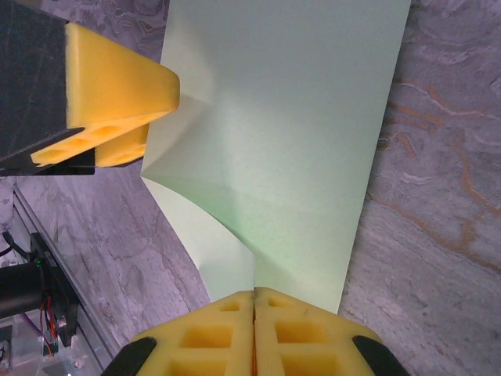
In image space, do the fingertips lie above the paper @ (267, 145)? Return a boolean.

False.

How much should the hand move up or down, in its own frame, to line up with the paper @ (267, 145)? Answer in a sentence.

In gripper coordinates, the vertical delta from the gripper's pointing axis to the paper is 3.3 cm up.

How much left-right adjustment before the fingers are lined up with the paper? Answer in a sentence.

In the left-right direction, the paper is displaced from the claw by 0.6 cm to the right.

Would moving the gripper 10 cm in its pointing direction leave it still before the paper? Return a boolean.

false

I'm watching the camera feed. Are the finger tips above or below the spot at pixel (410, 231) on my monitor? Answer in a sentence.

In the photo, the finger tips are below the spot at pixel (410, 231).

